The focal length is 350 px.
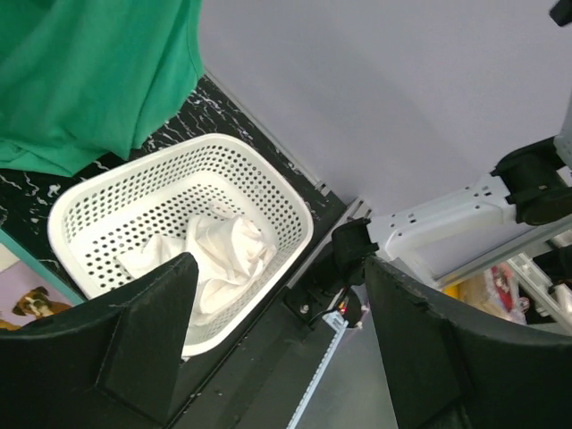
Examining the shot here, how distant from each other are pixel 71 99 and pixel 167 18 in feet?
0.51

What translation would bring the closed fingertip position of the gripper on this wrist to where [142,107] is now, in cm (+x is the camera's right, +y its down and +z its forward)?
(-16.2, -14.4, 24.3)

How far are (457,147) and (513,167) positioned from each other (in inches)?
11.22

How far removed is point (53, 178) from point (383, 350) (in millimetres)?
508

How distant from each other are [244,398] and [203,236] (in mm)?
224

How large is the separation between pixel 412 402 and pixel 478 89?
0.71m

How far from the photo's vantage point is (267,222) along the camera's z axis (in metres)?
0.63

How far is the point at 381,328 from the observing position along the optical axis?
12.9 centimetres

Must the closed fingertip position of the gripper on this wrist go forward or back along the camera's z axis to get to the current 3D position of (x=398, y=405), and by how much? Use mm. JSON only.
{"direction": "back", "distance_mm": 40}

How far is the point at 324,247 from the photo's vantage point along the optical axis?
68.3 cm

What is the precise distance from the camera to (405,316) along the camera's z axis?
10.4cm

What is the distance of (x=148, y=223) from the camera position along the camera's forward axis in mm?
511

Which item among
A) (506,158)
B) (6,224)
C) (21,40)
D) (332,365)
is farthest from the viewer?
(332,365)

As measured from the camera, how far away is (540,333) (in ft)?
0.24

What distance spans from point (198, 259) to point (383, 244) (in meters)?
0.27

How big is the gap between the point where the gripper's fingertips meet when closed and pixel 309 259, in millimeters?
506

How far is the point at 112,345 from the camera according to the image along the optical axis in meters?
0.07

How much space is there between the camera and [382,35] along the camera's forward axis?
0.69m

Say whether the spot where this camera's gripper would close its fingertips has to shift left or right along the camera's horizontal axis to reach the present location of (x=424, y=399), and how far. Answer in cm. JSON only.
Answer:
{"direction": "right", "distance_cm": 3.8}

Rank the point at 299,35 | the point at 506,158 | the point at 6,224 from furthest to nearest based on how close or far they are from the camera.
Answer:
the point at 299,35, the point at 506,158, the point at 6,224

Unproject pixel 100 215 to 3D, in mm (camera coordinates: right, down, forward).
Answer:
(-246, -3, 455)

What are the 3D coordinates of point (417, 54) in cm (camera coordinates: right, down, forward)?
(25.7, -32.1, 68.0)

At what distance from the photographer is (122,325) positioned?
80 mm

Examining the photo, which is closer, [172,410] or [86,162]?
[172,410]

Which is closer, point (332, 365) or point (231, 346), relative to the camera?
point (231, 346)

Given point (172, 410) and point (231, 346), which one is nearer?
point (172, 410)

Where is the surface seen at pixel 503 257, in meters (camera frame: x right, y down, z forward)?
(0.475, 0.088, 0.757)
